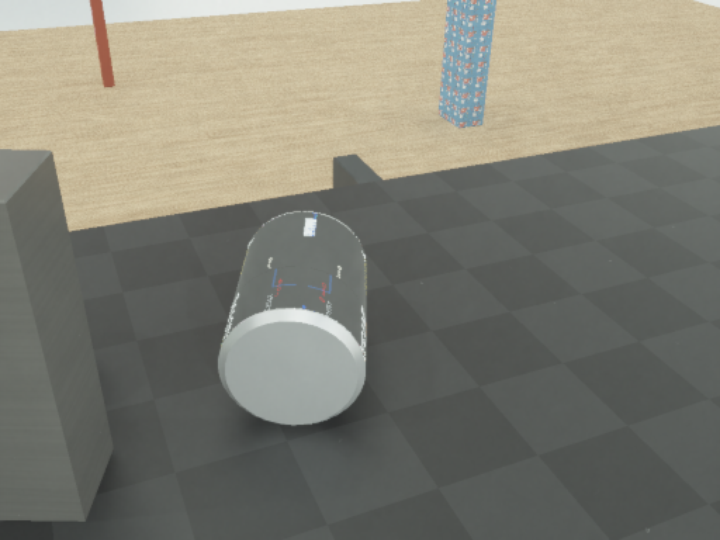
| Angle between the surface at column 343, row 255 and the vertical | 49 deg |
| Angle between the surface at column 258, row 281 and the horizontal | 32 deg |
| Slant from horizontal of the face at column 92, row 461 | 90 deg |
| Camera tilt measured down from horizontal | 32 deg |
